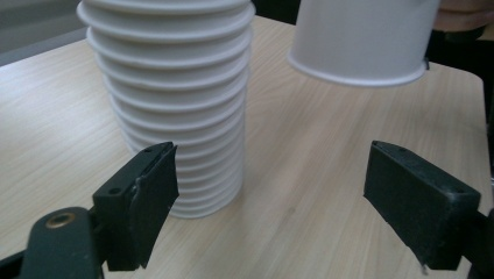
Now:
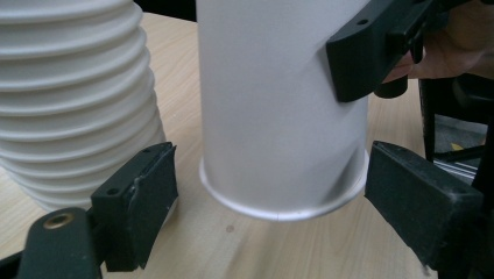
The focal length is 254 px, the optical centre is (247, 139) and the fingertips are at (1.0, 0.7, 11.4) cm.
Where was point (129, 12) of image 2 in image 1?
[244, 12]
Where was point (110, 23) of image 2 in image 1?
[225, 20]
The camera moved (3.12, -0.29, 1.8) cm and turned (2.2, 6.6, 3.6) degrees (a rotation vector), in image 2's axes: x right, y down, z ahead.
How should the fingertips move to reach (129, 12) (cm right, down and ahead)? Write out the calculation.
In image 1: (244, 12)
Lens distortion: small
Without the rotation = (244, 12) rotated by (-2.2, -6.6, -3.6) degrees = (207, 24)
Disparity in x = 207 - 129 = 78 px
Pixels from centre = 207 - 247 = -40 px
Depth = (focal length × move right - pixels from centre × move ahead) / disparity = (254 × 3.12 - (-40) × 1.8) / 78 = (792.48 - (-72)) / 78 = 864.48 / 78 = 11.1 cm
Right of the camera ≈ -5.2 cm
Down from the camera ≈ -5.7 cm
Offset = (right, down, depth) - fingertips = (-5.2, -5.7, 11.1) - (1.0, 0.7, 11.4) = (-6.2, -6.4, -0.3) cm
Would the fingertips close on that exact spot? no
